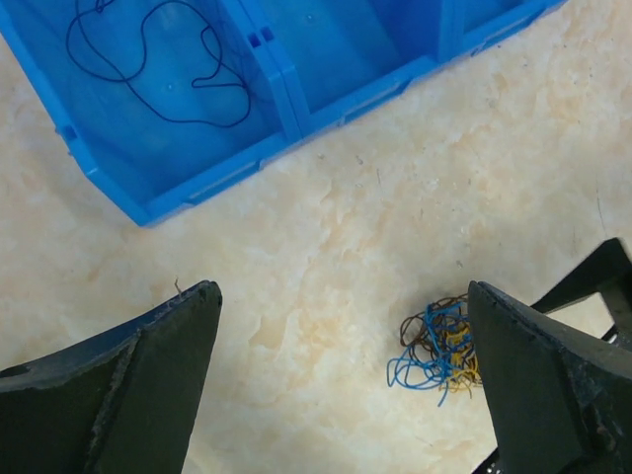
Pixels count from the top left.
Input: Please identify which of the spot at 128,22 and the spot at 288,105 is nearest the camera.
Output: The spot at 288,105.
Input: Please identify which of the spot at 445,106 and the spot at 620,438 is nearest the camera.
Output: The spot at 620,438.
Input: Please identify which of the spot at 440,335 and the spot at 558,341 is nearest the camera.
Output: The spot at 558,341.
